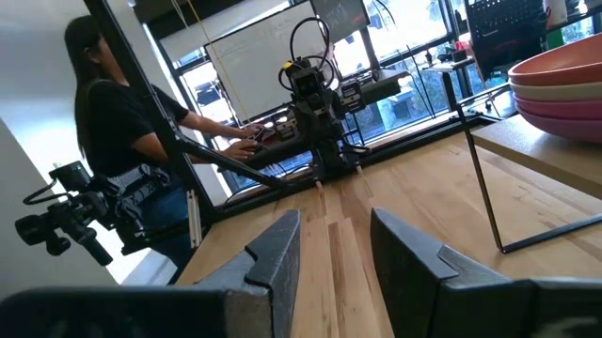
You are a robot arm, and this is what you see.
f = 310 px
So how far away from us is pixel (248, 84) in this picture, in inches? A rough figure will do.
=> 122
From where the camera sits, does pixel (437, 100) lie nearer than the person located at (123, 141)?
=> No
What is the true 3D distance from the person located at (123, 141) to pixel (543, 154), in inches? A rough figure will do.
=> 41
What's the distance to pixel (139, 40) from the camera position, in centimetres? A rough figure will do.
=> 291
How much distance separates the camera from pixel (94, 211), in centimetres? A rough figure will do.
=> 77
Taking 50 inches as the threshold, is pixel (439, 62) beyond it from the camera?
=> Yes
